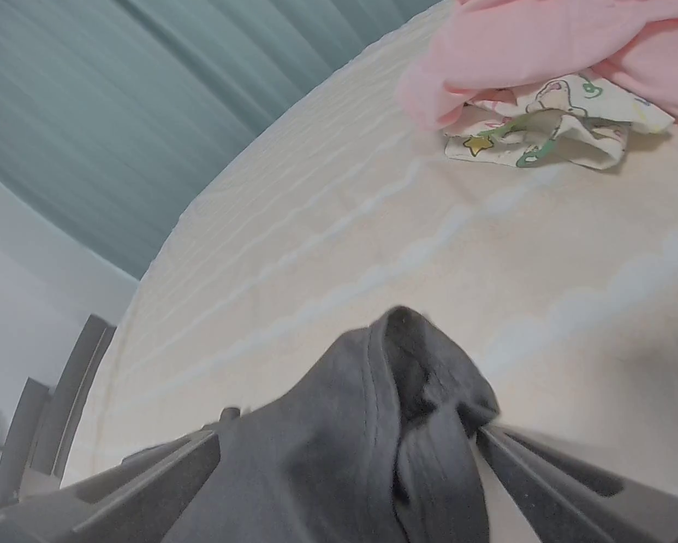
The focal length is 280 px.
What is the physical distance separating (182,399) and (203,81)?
4.913 feet

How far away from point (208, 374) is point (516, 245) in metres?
0.26

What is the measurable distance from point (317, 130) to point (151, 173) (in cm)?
153.8

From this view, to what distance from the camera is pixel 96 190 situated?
1537 millimetres

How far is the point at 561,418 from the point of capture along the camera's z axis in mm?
73

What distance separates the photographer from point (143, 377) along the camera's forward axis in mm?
374

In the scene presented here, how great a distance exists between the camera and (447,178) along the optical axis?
18.3cm

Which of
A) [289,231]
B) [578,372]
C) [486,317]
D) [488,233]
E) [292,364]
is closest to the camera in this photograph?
[578,372]

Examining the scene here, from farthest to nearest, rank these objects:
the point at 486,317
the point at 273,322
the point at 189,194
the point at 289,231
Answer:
the point at 189,194, the point at 289,231, the point at 273,322, the point at 486,317

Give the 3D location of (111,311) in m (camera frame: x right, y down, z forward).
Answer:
(-1.814, 0.288, 1.864)

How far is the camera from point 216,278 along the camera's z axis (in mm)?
374

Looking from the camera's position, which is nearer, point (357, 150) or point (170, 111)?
point (357, 150)

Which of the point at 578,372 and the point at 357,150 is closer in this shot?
the point at 578,372

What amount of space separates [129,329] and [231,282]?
0.59m

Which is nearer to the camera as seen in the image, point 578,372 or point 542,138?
point 578,372

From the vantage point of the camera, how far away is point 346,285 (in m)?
0.19

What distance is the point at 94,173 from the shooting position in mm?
1446

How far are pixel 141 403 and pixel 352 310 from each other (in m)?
0.36

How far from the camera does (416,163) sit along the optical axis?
0.713ft

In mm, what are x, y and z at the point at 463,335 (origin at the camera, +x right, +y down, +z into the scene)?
(54, 27, 116)

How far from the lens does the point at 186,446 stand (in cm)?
7.2

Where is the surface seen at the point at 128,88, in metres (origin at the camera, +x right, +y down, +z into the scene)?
(-1.093, -0.980, 1.132)

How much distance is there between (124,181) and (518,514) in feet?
7.05
